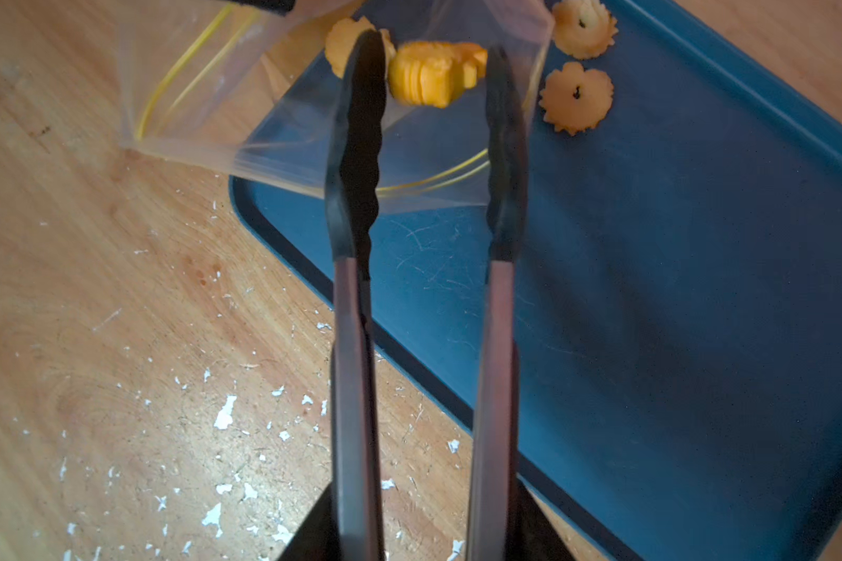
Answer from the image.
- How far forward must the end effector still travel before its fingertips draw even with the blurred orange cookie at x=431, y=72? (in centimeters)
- 7.6 cm
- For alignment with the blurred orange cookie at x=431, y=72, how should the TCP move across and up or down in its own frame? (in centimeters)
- right 0.1 cm, then up 9.8 cm
